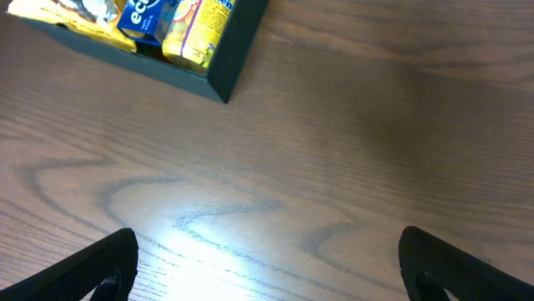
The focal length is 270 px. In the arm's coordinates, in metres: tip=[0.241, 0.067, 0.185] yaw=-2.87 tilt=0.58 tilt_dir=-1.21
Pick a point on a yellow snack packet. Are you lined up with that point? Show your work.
Yellow snack packet: at (89, 17)
Spot straight below the gripper: (276, 210)
Error right in the image ≈ -0.168 m
Error up in the image ≈ 0.175 m
Image right, in the arm's axes = (cos(yaw), sin(yaw)) = (cos(-2.87), sin(-2.87)) = (-0.963, -0.268)
Image up, in the arm's axes = (-sin(yaw), cos(yaw)) = (0.268, -0.963)
Move = error right * image right + error up * image up = -0.168 * (-0.963, -0.268) + 0.175 * (0.268, -0.963) = (0.209, -0.124) m
Goal = tip + move = (0.241, 0.067) + (0.209, -0.124) = (0.450, -0.057) m
Length of the move = sqrt(0.209^2 + (-0.124)^2) = 0.243 m
Lined up (within 0.02 m)? 0.243 >= 0.02, so no
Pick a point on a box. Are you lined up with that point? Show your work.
Box: at (212, 84)
Spot straight below the gripper: (276, 210)
Error right in the image ≈ -0.056 m
Error up in the image ≈ 0.113 m
Image right, in the arm's axes = (cos(yaw), sin(yaw)) = (cos(-2.87), sin(-2.87)) = (-0.963, -0.268)
Image up, in the arm's axes = (-sin(yaw), cos(yaw)) = (0.268, -0.963)
Move = error right * image right + error up * image up = -0.056 * (-0.963, -0.268) + 0.113 * (0.268, -0.963) = (0.084, -0.094) m
Goal = tip + move = (0.241, 0.067) + (0.084, -0.094) = (0.325, -0.027) m
Length of the move = sqrt(0.084^2 + (-0.094)^2) = 0.126 m
Lined up (within 0.02 m)? 0.126 >= 0.02, so no
